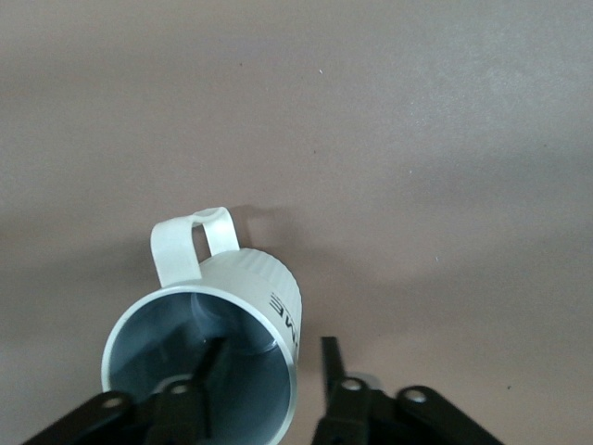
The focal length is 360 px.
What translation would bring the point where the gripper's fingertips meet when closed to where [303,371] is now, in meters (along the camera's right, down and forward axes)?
(0.014, 0.039, 0.075)

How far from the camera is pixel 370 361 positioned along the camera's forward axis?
0.779ft

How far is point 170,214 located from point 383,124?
145 mm

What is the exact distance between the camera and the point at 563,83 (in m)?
0.209

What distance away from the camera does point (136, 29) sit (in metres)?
0.220

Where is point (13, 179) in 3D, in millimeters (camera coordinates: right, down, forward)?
(-187, -29, 232)

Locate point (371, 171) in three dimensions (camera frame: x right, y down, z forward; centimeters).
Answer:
(4.5, -3.3, 22.2)

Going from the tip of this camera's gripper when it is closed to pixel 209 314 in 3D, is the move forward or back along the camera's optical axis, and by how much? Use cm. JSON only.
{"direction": "forward", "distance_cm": 5.1}

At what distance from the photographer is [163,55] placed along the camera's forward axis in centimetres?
22.1

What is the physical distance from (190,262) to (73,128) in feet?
0.501

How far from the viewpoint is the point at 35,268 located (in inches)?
9.40

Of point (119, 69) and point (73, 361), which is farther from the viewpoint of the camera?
point (73, 361)

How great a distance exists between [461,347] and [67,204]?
275mm

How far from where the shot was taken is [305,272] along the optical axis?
0.763 ft

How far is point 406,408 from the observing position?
0.103 meters

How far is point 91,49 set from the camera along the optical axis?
0.728 ft

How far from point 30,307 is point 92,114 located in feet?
0.452

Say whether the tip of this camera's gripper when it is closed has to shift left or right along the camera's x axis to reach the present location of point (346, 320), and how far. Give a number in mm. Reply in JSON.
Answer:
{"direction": "right", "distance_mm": 42}

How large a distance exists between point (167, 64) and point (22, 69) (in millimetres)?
92

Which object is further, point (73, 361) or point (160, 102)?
point (73, 361)

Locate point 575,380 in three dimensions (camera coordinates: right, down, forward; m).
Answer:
(0.180, 0.102, 0.231)

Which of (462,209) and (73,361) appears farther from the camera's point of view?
(73,361)

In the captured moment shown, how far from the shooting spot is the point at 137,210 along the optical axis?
9.10 inches

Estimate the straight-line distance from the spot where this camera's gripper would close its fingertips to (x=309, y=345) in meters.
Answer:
0.079

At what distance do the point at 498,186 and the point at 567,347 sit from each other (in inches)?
4.51
